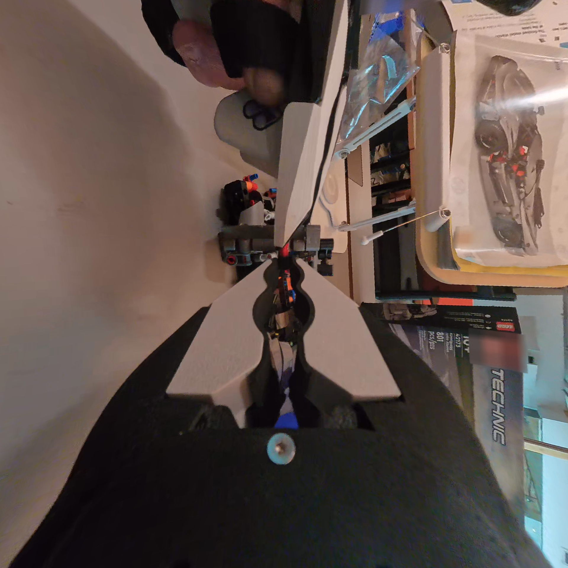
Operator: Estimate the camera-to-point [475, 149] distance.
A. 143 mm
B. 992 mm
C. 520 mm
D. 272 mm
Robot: D
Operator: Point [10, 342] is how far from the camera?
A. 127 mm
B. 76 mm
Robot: A
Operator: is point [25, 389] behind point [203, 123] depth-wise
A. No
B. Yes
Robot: A
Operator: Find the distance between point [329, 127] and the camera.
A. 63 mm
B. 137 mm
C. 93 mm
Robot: B
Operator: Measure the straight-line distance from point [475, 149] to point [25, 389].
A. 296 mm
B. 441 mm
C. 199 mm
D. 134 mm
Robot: B
